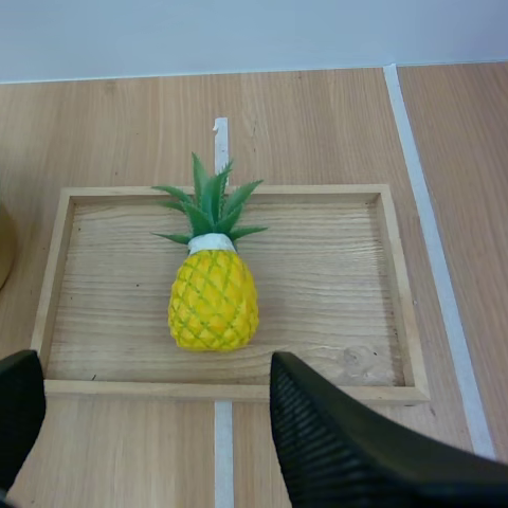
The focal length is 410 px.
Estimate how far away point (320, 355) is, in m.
0.280
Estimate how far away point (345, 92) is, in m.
0.385
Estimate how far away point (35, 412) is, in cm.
11.2
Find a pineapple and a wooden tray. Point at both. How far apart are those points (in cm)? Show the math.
Pineapple: pixel (213, 311), depth: about 24.0 cm
Wooden tray: pixel (328, 261), depth: about 30.7 cm
Offset in the image plane: about 9.3 cm
Depth offset = 30.7 - 24.0 = 6.7 cm
Straight-line distance = sqrt(offset in the image plane^2 + depth offset^2) = sqrt(9.3^2 + 6.7^2) = 11.5 cm
